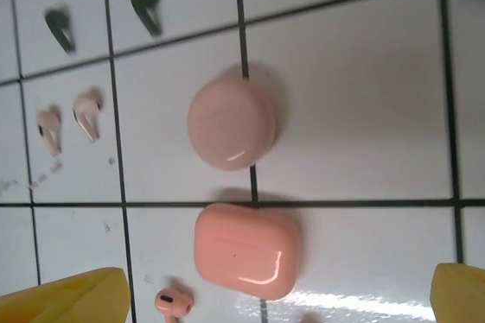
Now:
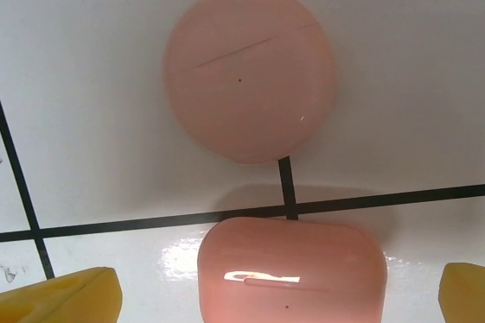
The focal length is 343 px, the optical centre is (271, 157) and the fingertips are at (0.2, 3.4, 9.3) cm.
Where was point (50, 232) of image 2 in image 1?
[130, 205]
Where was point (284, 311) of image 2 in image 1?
[233, 258]
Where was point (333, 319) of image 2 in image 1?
[259, 266]
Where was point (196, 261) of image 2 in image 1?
[194, 227]
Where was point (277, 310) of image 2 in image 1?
[230, 257]
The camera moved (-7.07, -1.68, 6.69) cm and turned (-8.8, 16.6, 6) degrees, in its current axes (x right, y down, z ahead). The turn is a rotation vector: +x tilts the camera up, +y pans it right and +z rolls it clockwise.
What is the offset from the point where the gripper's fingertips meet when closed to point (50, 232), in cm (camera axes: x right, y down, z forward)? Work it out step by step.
Match in image 1: (130, 205)
Lens distortion: small
Without the rotation = (130, 205) rotated by (8.8, -16.6, -6) degrees = (2, 178)
Disparity in y = 178 - 232 = -54 px
Pixels from centre = 178 - 157 = 21 px
Depth = (focal length × move down - pixels from centre × move ahead) / disparity = (343 × (-1.68) - 21 × 6.69) / (-54) = (-576.24 - 140.49) / (-54) = -716.73 / (-54) = 13.3 cm
Right of the camera ≈ -8.7 cm
Down from the camera ≈ 3.0 cm
Offset = (right, down, depth) - fingertips = (-8.7, 3.0, 13.3) - (0.2, 3.4, 9.3) = (-8.9, -0.4, 4.0) cm
If I closed now, would that point be between the fingertips? no
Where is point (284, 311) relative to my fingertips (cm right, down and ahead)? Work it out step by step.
Match in image 1: (233, 258)
Lens distortion: small
Without the rotation = (233, 258) rotated by (8.8, -16.6, -6) degrees = (138, 217)
Disparity in x = 138 - 284 = -146 px
Pixels from centre = 138 - 271 = -133 px
Depth = (focal length × move right - pixels from centre × move ahead) / disparity = (343 × (-7.07) - (-133) × 6.69) / (-146) = (-2425.01 - (-889.77)) / (-146) = -1535.24 / (-146) = 10.5 cm
Right of the camera = (x - centre x) × depth / focal length = (284 - 271) × 10.5 / 343 = 0.4 cm
Down from the camera = (y - centre y) × depth / focal length = (311 - 157) × 10.5 / 343 = 4.7 cm
Offset = (right, down, depth) - fingertips = (0.4, 4.7, 10.5) - (0.2, 3.4, 9.3) = (0.2, 1.3, 1.2) cm
If I closed now, would that point be between the fingertips? maybe
